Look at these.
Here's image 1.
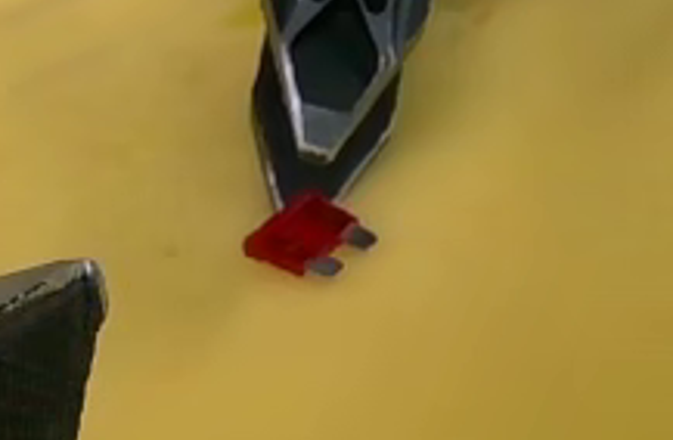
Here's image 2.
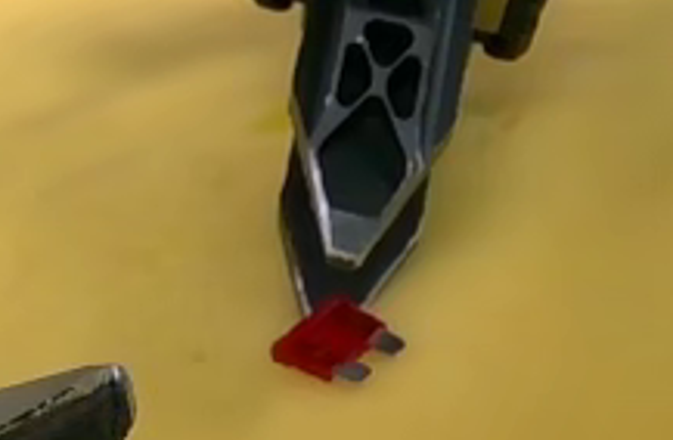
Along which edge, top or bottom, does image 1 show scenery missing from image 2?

Bottom

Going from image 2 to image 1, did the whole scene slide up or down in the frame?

Up

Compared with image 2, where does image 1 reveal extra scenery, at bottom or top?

Bottom

